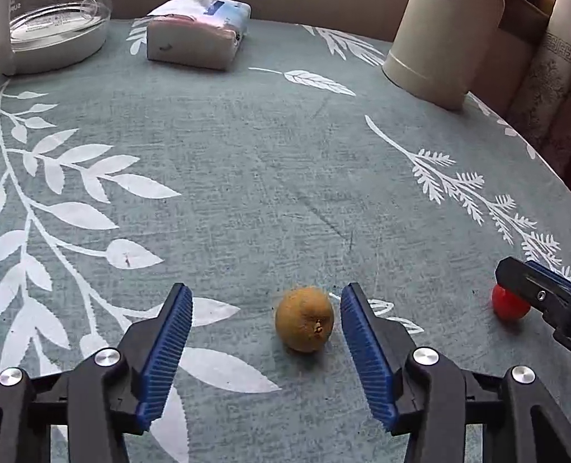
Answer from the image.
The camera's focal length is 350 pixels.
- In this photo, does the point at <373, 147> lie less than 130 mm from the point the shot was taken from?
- no
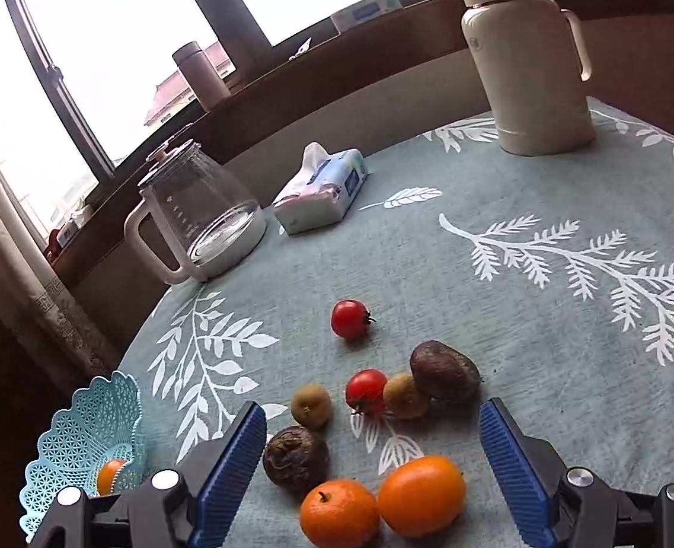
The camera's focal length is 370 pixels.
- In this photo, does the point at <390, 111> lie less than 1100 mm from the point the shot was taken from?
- yes
